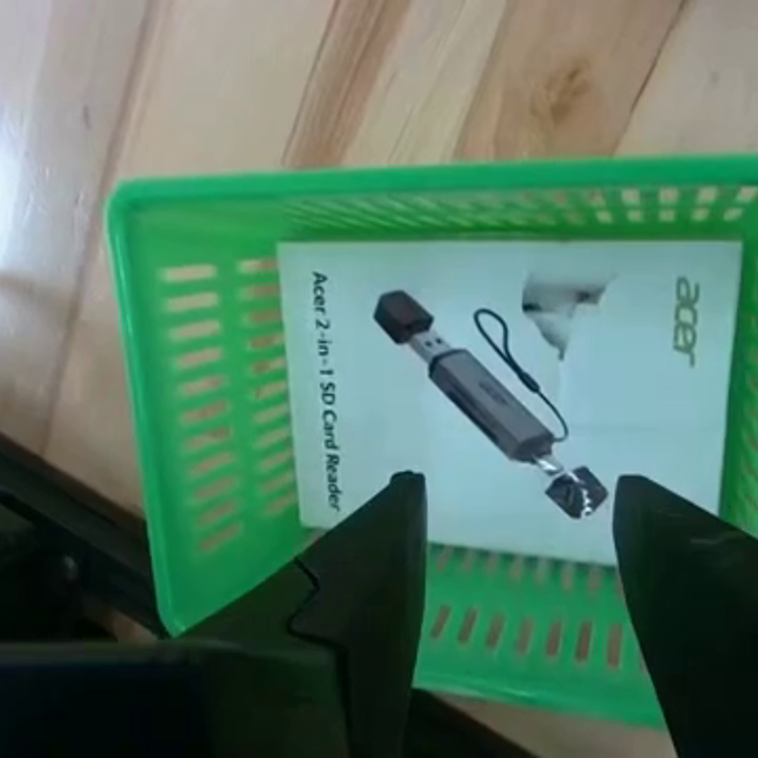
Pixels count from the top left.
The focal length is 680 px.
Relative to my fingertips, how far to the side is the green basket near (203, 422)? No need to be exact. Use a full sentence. The left/right gap between the gripper fingers and the green basket near (203, 422) measures 7cm to the left.
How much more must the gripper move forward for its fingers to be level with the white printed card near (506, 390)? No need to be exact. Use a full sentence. To be level with the white printed card near (506, 390), the gripper must still advance 6cm.
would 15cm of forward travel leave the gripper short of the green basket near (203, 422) no
